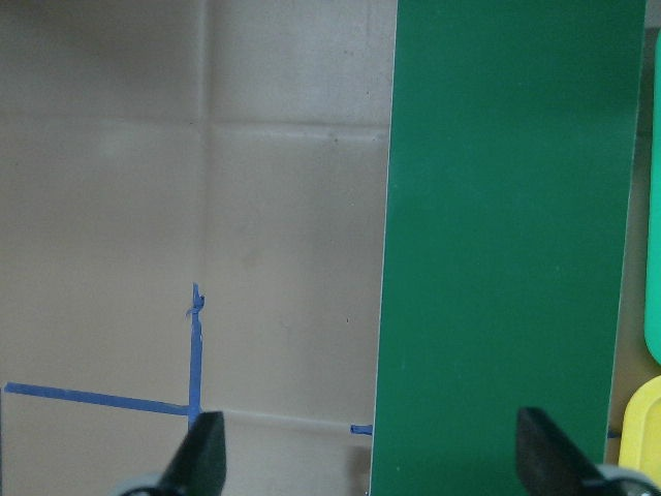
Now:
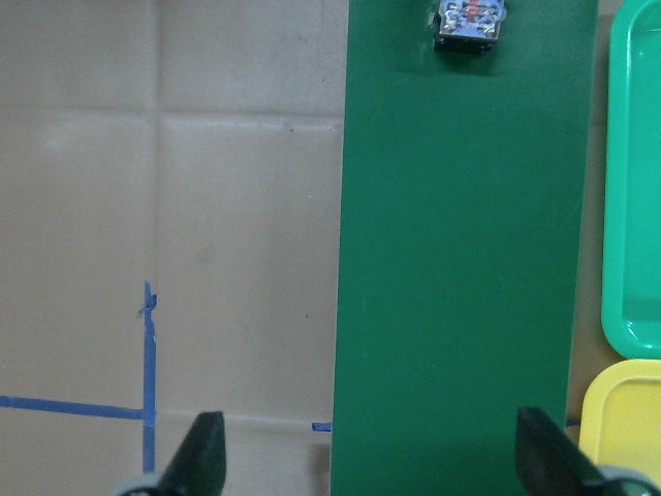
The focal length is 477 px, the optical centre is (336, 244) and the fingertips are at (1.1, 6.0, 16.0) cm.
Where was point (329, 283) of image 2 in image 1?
[371, 288]
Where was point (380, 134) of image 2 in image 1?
[426, 144]
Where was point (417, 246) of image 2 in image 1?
[460, 253]
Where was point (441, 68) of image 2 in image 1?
[487, 79]
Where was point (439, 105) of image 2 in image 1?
[484, 115]
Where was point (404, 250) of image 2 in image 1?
[447, 257]
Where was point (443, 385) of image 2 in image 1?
[483, 393]
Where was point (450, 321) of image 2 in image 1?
[491, 329]
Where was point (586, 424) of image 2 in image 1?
[626, 438]
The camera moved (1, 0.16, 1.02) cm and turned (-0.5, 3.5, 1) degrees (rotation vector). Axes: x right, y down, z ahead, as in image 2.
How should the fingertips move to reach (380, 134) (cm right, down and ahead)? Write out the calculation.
Match in image 1: (426, 144)
Lens distortion: small
With the camera's turn undone = (426, 144) rotated by (0.5, -3.5, -1) degrees = (394, 139)
Shift in x = 394 − 380 = 14 px
Pixels from centre = 394 − 336 = 58 px
Depth = (focal length × move right − pixels from centre × move ahead) ÷ shift = (477 × 1 − 58 × 1.02) ÷ 14 = (477 − 59.16) ÷ 14 = 417.84 ÷ 14 = 29.8 cm
Right of the camera = (x − centre x) × depth ÷ focal length = (380 − 336) × 29.8 ÷ 477 = 2.7 cm
Down from the camera = (y − centre y) × depth ÷ focal length = (134 − 244) × 29.8 ÷ 477 = -6.9 cm
Offset = (right, down, depth) − fingertips = (2.7, -6.9, 29.8) − (1.1, 6.0, 16.0) = (1.6, -12.9, 13.8) cm
Would closing now pinch that exact spot? no
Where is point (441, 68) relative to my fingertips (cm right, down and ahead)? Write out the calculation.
Match in image 1: (487, 79)
Lens distortion: small
With the camera's turn undone = (487, 79) rotated by (0.5, -3.5, -1) degrees = (453, 75)
Shift in x = 453 − 441 = 12 px
Pixels from centre = 453 − 336 = 117 px
Depth = (focal length × move right − pixels from centre × move ahead) ÷ shift = (477 × 1 − 117 × 1.02) ÷ 12 = (477 − 119.34) ÷ 12 = 357.66 ÷ 12 = 29.8 cm
Right of the camera = (x − centre x) × depth ÷ focal length = (441 − 336) × 29.8 ÷ 477 = 6.6 cm
Down from the camera = (y − centre y) × depth ÷ focal length = (68 − 244) × 29.8 ÷ 477 = -11.0 cm
Offset = (right, down, depth) − fingertips = (6.6, -11.0, 29.8) − (1.1, 6.0, 16.0) = (5.5, -17.0, 13.8) cm
Would closing now pinch that exact spot? no
